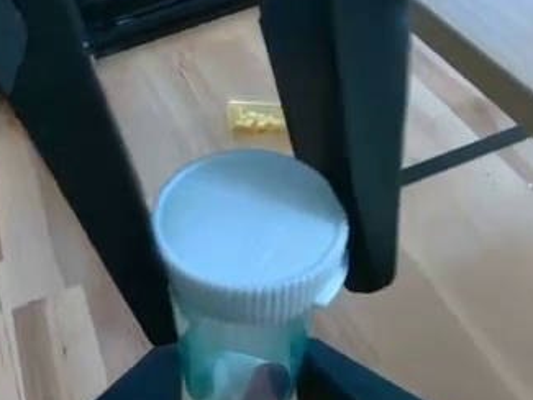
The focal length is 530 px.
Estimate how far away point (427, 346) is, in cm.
26.4
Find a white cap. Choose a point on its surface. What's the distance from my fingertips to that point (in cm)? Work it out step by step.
Where the fingertips would meet: pixel (246, 361), depth: about 10.9 cm
White cap: pixel (248, 217), depth: about 7.7 cm
Forward = object depth - fingertip depth = 7.7 - 10.9 = -3.2 cm
Right of the fingertips: about -0.3 cm
Down from the fingertips: about -2.6 cm
Straight-line distance = sqrt(forward^2 + right^2 + down^2) = sqrt((-3.2)^2 + (-0.3)^2 + (-2.6)^2) = 4.1 cm
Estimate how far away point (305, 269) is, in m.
0.07
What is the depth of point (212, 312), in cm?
7.5
